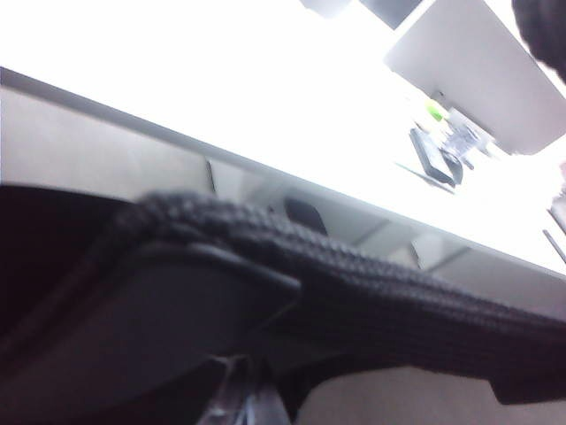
Would you say the white box-like panel at (478,62) lies more than 3.5 metres from where the camera is?
[A] Yes
[B] No
B
What's the depth to pixel (430,110)?
[A] 1.49 metres
[B] 2.47 metres
A
Is the separation between the counter at (222,96) and the camera under 0.3 metres?
[A] No
[B] Yes
A
Tell me the distance from the camera to pixel (409,91).
[A] 1.50 metres
[B] 1.02 metres
A
How far off is pixel (80,64) from whoever took this picture?
[A] 1.21 metres
[B] 0.43 metres
[C] 0.86 metres
[D] 0.61 metres
B
